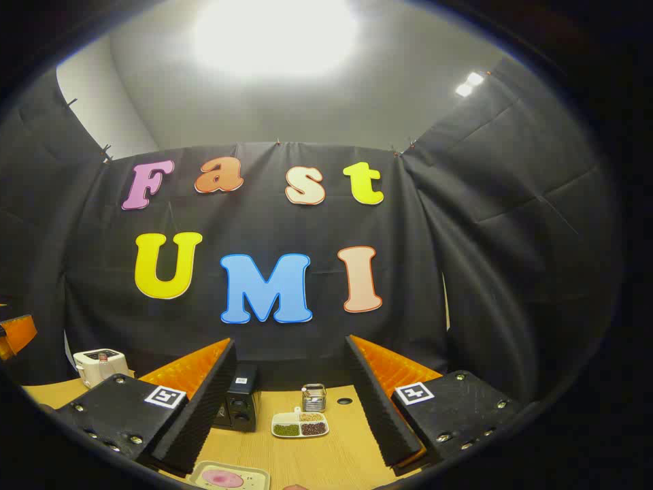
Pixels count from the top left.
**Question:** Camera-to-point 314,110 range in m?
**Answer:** 1.975

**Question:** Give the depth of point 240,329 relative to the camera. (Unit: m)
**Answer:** 0.675

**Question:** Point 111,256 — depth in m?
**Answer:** 0.608

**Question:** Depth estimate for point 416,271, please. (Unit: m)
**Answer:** 0.890

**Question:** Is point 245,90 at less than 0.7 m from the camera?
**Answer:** No.

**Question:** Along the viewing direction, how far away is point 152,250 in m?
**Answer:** 0.679

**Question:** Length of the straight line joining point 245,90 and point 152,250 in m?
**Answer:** 2.070

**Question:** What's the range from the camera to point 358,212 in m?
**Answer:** 0.943

